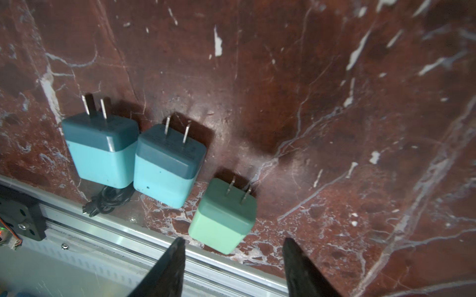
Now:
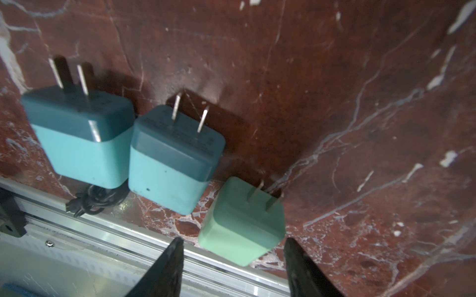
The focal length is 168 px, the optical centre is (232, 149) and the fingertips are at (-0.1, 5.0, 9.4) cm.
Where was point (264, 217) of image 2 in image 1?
[238, 208]
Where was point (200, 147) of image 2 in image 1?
[185, 153]
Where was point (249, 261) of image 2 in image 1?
[231, 250]
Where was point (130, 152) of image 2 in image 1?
[135, 159]
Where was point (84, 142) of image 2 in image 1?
[102, 152]
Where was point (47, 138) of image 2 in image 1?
[76, 150]
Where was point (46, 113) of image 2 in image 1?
[77, 132]
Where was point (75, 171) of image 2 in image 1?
[94, 175]
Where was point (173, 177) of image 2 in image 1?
[166, 176]
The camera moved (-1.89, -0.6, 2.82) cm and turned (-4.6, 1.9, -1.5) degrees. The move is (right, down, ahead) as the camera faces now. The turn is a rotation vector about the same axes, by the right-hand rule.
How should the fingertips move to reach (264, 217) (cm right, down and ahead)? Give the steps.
Same point in image 1: (238, 208)
Lens distortion: small
With the camera's turn undone = (238, 208) rotated by (4.6, -1.9, 1.5) degrees = (231, 193)
Parallax in x = 231 - 264 = -33 px
Pixels from centre = 231 - 232 = -1 px
Depth = (focal length * move right - pixels from centre * move ahead) / parallax = (168 * (-1.89) - (-1) * 2.82) / (-33) = (-317.52 - (-2.82)) / (-33) = -314.7 / (-33) = 9.5 cm
Right of the camera ≈ 1.9 cm
Down from the camera ≈ 3.6 cm
Offset = (right, down, depth) - fingertips = (1.9, 3.6, 9.5) - (-0.1, 5.0, 9.4) = (2.0, -1.4, 0.1) cm
Between the fingers? maybe
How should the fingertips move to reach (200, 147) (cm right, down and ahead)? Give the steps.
Same point in image 1: (185, 153)
Lens distortion: small
With the camera's turn undone = (185, 153) rotated by (4.6, -1.9, 1.5) degrees = (179, 138)
Parallax in x = 179 - 200 = -21 px
Pixels from centre = 179 - 232 = -53 px
Depth = (focal length * move right - pixels from centre * move ahead) / parallax = (168 * (-1.89) - (-53) * 2.82) / (-21) = (-317.52 - (-149.46)) / (-21) = -168.06 / (-21) = 8.0 cm
Right of the camera = (x - centre x) * depth / focal length = (200 - 232) * 8.0 / 168 = -1.5 cm
Down from the camera = (y - centre y) * depth / focal length = (147 - 149) * 8.0 / 168 = -0.1 cm
Offset = (right, down, depth) - fingertips = (-1.5, -0.1, 8.0) - (-0.1, 5.0, 9.4) = (-1.4, -5.1, -1.4) cm
Between the fingers? no
